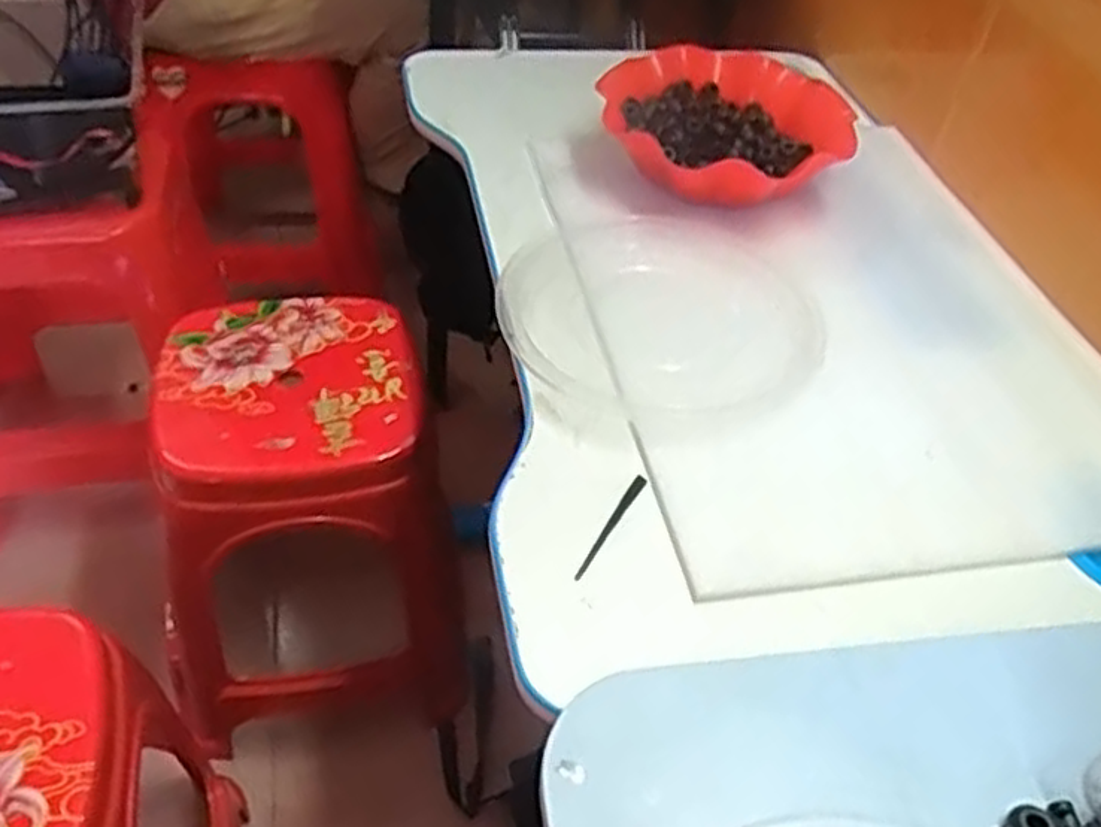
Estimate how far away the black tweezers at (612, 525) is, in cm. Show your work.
Edges: (644, 476), (573, 578)
Physical span parallel to the image plane ≈ 7.4 cm
Span in pixels = √((644 − 573)² + (578 − 476)²) = 124 px
Focal length ≈ 940 px
Distance = focal length × physical span / span in pixels = 940 × 7.4 / 124 = 56.1 cm
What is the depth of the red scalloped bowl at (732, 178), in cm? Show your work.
Edges: (603, 124), (856, 124)
Physical span parallel to the image plane ≈ 22.5 cm
Span in pixels = 856 − 603 = 253 px
Distance = focal length × physical span / span in pixels = 940 × 22.5 / 253 = 83.6 cm
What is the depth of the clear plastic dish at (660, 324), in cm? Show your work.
Edges: (502, 272), (819, 366)
Physical span parallel to the image plane ≈ 24.0 cm
Span in pixels = √((819 − 502)² + (366 − 272)²) = 331 px
Distance = focal length × physical span / span in pixels = 940 × 24.0 / 331 = 68.2 cm
